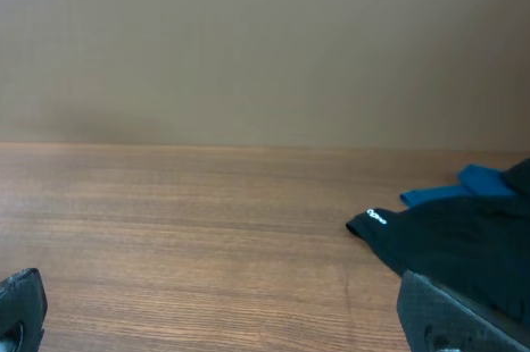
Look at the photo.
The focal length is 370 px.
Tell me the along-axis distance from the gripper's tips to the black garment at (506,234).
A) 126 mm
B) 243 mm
B) 243 mm
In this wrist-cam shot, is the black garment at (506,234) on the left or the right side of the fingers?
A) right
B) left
A) right
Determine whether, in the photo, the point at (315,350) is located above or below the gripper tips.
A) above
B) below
B) below
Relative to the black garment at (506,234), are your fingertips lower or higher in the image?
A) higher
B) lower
B) lower
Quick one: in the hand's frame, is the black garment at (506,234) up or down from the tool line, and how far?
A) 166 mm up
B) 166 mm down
B) 166 mm down
